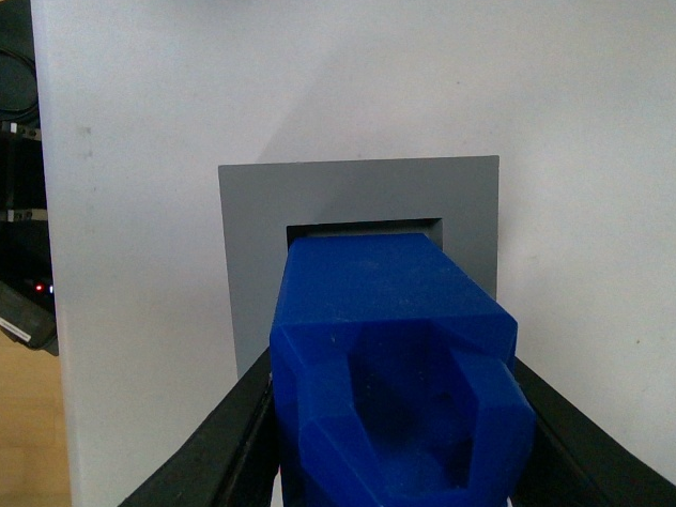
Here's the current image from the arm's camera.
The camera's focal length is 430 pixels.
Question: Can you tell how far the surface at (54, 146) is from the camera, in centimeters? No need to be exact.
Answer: 20 cm.

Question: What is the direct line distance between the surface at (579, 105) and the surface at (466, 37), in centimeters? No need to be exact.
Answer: 7 cm.

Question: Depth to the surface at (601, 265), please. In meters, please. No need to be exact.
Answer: 0.25 m.

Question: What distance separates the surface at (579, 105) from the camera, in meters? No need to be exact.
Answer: 0.23 m.

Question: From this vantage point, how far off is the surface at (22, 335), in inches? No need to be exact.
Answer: 30 in.

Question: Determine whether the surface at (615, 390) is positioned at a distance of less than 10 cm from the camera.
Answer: Nope.

